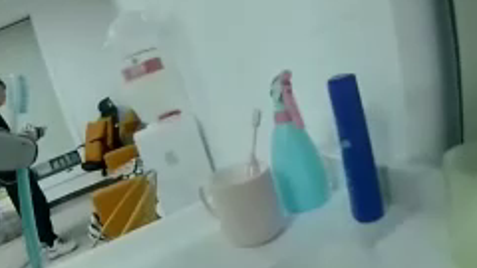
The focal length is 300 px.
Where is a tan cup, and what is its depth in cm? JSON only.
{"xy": [239, 197], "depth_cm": 35.8}
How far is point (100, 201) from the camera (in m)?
1.44
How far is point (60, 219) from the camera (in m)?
3.24
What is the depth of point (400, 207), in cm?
35.2
